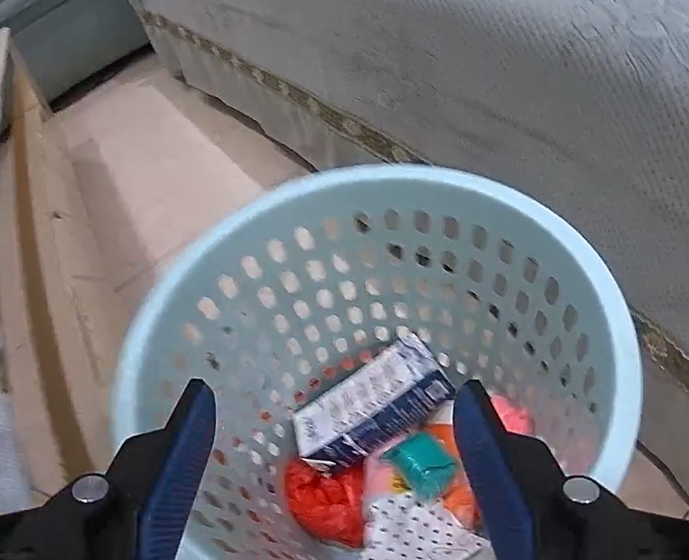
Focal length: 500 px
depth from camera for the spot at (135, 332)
26.5 cm
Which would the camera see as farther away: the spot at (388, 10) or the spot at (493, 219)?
The spot at (388, 10)
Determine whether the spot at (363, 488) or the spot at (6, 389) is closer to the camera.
The spot at (6, 389)
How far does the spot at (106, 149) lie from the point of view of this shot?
107.0 cm
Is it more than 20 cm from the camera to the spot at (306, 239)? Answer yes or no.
Yes
